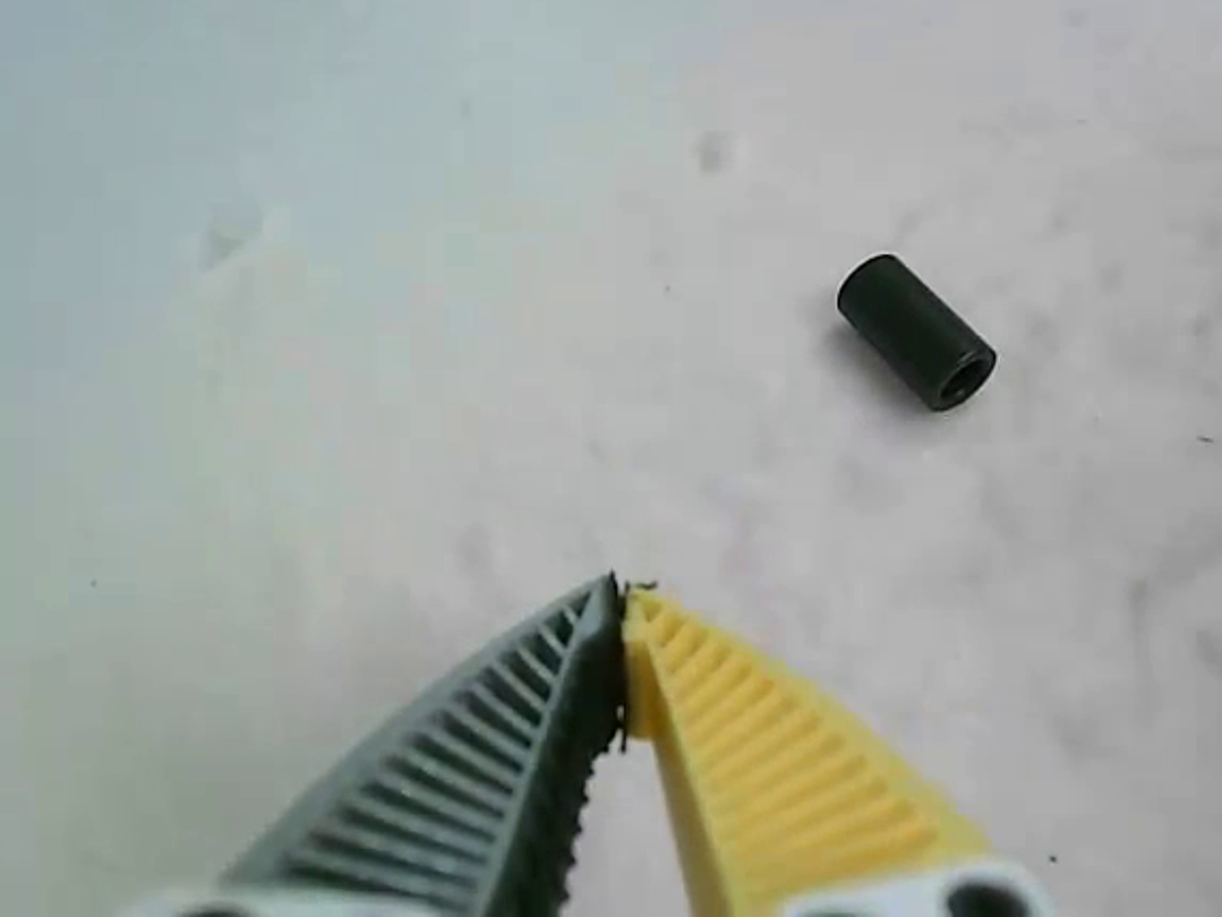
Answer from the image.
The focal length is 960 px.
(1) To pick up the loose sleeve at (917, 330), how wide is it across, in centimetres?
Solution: Something like 1.7cm.
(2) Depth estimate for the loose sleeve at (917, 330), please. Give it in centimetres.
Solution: The depth is 20.3cm.
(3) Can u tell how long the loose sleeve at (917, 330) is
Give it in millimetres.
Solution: Roughly 37mm.
